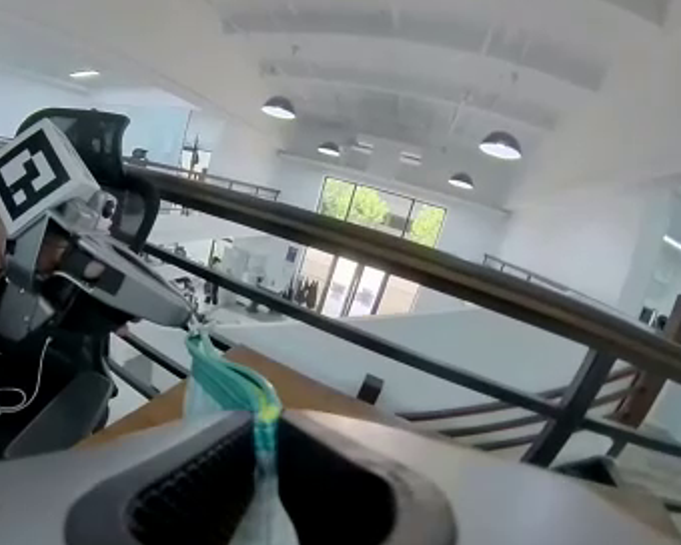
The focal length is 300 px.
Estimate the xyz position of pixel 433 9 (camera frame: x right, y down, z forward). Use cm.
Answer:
(131.0, -313.4, 298.4)

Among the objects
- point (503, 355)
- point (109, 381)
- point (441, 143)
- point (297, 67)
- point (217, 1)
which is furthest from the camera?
point (441, 143)

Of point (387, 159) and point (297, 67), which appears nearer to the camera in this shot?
point (297, 67)

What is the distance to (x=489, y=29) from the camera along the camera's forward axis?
298.4 cm

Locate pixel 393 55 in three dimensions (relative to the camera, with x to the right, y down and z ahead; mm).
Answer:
(966, -3306, 4107)

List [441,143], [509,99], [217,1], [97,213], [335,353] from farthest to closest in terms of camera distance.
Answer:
[441,143]
[509,99]
[217,1]
[335,353]
[97,213]

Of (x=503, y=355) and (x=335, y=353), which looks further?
(x=335, y=353)

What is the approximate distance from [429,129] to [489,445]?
5.876 metres

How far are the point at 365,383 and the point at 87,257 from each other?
233.1 cm

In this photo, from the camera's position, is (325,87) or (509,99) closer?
(509,99)

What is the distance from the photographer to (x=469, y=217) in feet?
22.148

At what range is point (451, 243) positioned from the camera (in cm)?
685.8

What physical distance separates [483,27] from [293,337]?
4192mm

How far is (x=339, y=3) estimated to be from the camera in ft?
10.551

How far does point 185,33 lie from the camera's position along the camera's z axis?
3693 millimetres

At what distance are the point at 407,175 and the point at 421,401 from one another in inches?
217.84

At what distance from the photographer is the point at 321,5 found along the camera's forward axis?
3.301 m

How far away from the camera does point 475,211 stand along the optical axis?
670.7 cm

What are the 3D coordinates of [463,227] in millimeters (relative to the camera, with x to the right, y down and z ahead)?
(2800, -986, 6795)

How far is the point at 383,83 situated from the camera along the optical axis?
4911 mm

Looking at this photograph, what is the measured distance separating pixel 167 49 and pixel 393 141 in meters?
4.839

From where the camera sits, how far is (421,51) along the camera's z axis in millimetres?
3843

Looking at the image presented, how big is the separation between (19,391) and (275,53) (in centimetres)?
597.7
